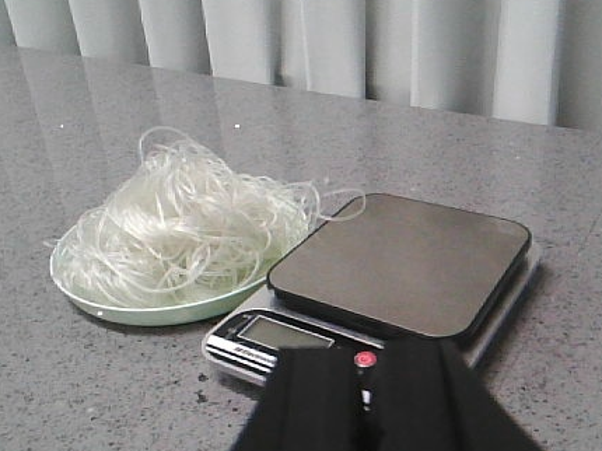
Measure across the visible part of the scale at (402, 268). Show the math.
Actual span ~ 18.4 cm
Opposite edges: (252, 294), (534, 271)
Span in the image = sqrt((534 - 252)**2 + (294 - 271)**2) = 283 px
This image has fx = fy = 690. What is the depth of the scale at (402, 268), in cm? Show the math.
Depth = focal length * actual span / span in the image = 690 * 18.4 / 283 = 44.9 cm
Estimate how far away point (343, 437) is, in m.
0.083
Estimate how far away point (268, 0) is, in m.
0.872
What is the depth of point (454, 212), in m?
0.493
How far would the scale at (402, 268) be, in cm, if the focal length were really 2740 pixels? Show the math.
Depth = focal length * actual span / span in the image = 2740 * 18.4 / 283 = 178.1 cm
